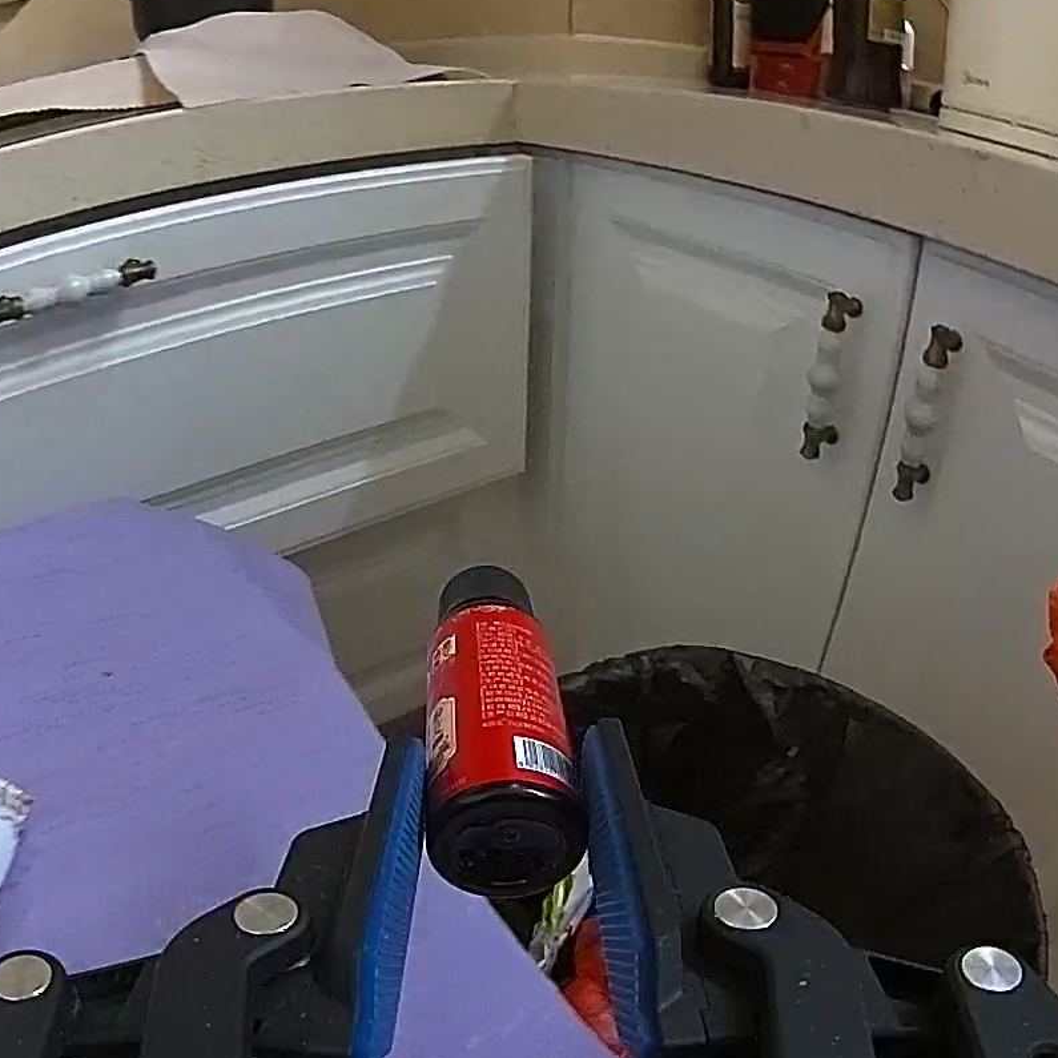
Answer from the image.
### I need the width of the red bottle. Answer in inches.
0.8

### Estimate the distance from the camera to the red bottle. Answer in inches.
4.2

